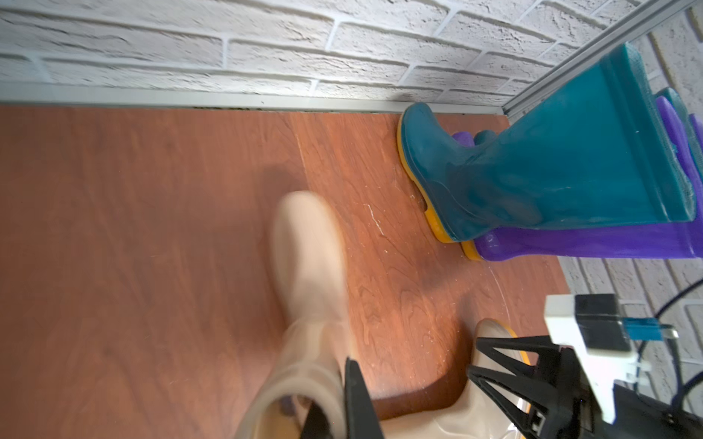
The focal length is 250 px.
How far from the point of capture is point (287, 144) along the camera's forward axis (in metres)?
0.375

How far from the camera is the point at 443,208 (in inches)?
16.80

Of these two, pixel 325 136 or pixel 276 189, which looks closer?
pixel 276 189

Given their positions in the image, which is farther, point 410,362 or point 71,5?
point 410,362

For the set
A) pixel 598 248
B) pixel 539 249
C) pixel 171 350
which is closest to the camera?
pixel 171 350

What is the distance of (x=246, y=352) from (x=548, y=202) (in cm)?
38.8

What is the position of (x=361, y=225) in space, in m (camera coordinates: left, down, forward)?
(-0.014, 0.010, 0.399)

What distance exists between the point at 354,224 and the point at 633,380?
1.027ft

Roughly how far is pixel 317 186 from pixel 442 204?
207mm

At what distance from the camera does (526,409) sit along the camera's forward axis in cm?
27.9

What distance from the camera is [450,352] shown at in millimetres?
421

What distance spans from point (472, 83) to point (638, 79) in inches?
13.93

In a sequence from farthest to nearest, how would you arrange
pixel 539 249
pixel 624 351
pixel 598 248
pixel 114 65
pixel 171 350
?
1. pixel 539 249
2. pixel 598 248
3. pixel 114 65
4. pixel 171 350
5. pixel 624 351

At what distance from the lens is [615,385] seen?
22.1 centimetres

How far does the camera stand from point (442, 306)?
1.428 feet

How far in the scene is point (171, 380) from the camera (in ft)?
0.828

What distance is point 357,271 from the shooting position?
37.8 centimetres

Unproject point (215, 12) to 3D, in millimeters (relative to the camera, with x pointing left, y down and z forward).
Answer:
(143, -204, 265)

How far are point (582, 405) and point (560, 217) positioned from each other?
178 mm

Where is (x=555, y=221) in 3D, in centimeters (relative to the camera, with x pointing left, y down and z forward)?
(-24.3, 0.3, 31.2)

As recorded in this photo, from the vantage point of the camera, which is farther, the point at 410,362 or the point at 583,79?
the point at 410,362

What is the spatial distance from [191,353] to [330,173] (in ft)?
0.909

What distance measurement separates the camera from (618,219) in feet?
0.883
